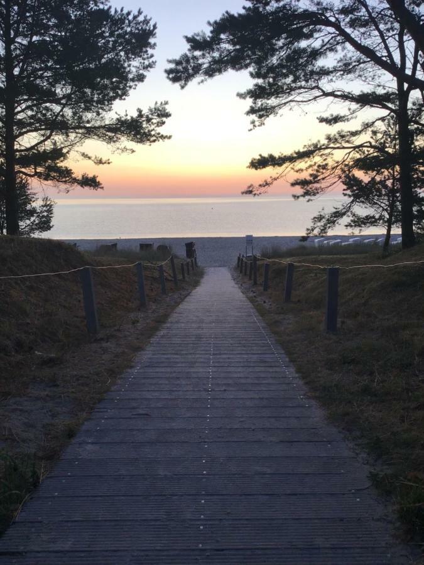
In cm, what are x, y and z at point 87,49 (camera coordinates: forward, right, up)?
(1347, -346, 647)

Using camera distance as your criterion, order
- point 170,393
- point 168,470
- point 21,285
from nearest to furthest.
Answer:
point 168,470 → point 170,393 → point 21,285

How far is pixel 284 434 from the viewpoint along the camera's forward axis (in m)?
3.84

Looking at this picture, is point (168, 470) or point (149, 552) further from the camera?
point (168, 470)

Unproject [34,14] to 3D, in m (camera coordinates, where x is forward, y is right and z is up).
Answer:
(13.46, -4.94, 7.46)

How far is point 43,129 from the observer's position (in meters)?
14.7

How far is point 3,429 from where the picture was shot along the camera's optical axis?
3877mm

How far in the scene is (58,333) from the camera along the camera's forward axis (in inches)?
279

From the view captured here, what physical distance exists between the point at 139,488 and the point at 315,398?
220cm

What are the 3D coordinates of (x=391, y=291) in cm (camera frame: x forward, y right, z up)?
(807, 298, -15)

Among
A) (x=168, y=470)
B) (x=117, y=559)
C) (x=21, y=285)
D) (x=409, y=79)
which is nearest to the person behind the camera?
(x=117, y=559)

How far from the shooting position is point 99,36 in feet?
46.2

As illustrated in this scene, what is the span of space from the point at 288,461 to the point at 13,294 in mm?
5534

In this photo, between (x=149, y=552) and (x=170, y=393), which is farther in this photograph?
(x=170, y=393)

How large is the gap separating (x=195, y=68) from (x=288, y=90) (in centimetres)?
310

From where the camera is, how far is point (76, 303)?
9.00m

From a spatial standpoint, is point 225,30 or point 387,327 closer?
point 387,327

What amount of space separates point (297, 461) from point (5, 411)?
8.47 feet

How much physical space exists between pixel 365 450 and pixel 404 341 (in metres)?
2.62

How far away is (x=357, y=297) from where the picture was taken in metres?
8.74

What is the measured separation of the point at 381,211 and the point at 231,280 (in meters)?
7.07

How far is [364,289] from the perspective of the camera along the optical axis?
887 centimetres

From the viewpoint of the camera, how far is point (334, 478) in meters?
3.15
